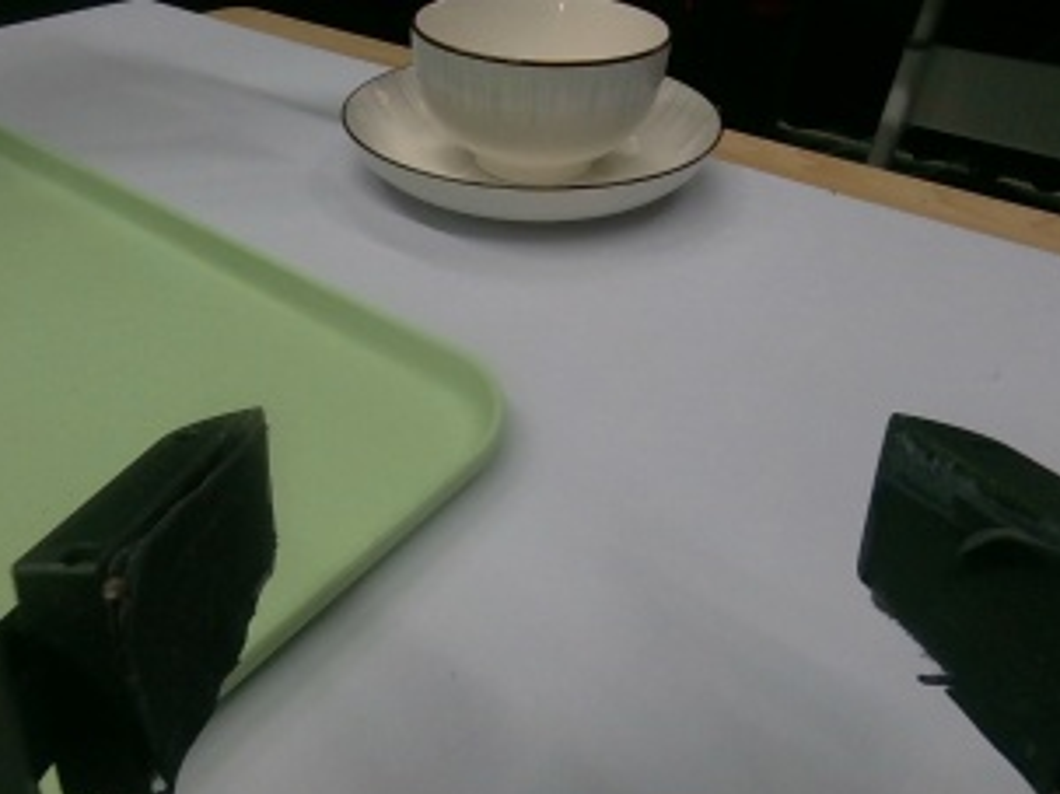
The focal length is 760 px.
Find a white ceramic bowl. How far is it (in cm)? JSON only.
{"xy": [536, 68], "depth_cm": 29.1}
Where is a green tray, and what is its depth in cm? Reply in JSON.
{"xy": [5, 323], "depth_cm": 27.6}
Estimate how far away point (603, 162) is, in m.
0.356
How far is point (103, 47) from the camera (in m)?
0.544
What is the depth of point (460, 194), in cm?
31.1
